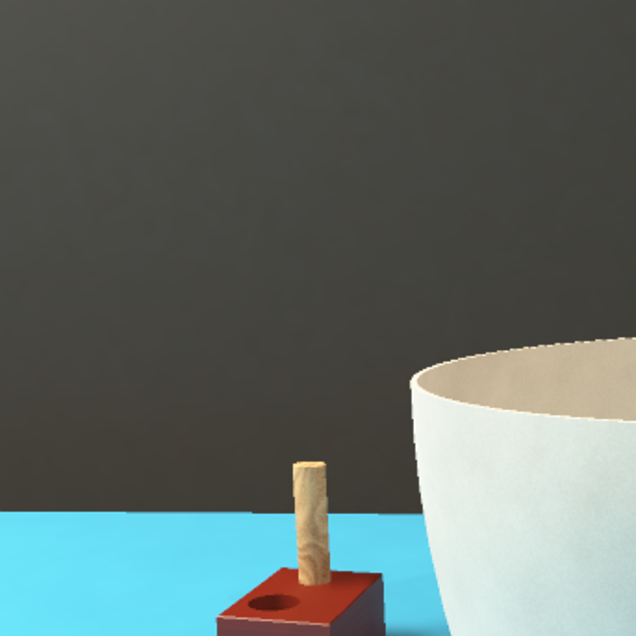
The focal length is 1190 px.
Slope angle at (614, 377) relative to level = 89 degrees
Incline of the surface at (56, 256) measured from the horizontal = 90 degrees
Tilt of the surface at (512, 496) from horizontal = 86 degrees
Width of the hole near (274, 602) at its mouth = 2 centimetres
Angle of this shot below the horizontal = 4 degrees
